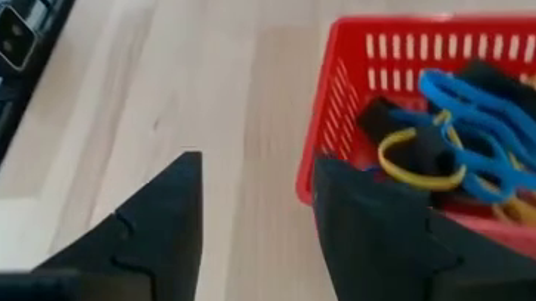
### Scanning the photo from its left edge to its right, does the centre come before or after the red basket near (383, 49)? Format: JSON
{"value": "before"}

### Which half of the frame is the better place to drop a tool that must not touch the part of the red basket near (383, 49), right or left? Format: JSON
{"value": "left"}

